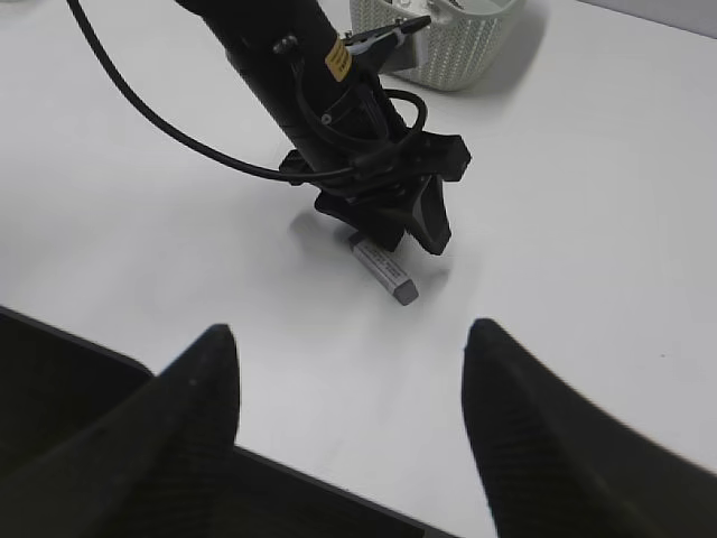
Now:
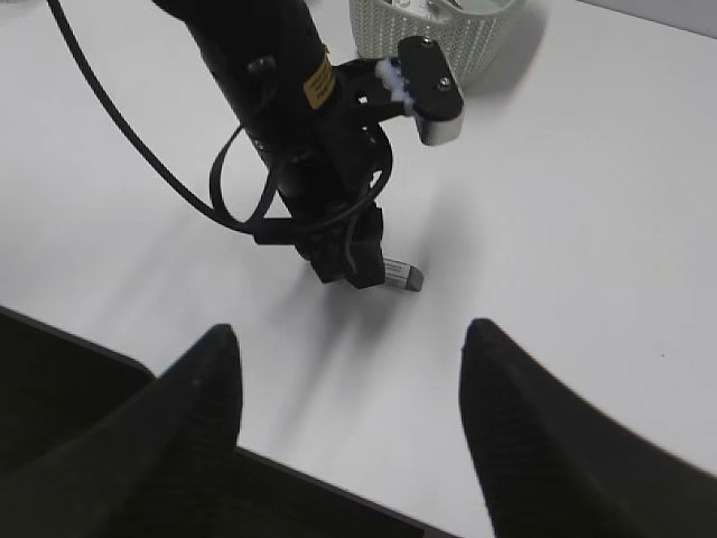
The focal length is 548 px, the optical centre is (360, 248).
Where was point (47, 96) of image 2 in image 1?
[47, 96]
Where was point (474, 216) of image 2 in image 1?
[474, 216]
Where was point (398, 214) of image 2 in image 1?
hidden
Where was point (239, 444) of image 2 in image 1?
[237, 443]
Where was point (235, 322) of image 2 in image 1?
[233, 321]
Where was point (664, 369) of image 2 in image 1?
[665, 369]
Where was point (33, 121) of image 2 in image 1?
[32, 120]
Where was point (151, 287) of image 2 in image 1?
[151, 286]
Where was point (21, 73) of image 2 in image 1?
[21, 72]
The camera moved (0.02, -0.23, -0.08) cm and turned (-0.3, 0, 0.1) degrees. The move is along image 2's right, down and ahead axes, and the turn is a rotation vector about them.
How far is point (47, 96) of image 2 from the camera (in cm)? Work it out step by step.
In image 1: (47, 96)
Lens distortion: small
Corrected for the turn = (47, 96) rotated by (0.3, 0, -0.1) degrees = (46, 93)
Disparity in y = 93 - 96 = -3 px, too small to triangulate
Depth ≈ 46.6 cm
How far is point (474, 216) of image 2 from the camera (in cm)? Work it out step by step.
In image 1: (474, 216)
Lens distortion: small
Corrected for the turn = (474, 216) rotated by (0.3, 0, -0.1) degrees = (474, 213)
Disparity in y = 213 - 216 = -3 px, too small to triangulate
Depth ≈ 43.0 cm
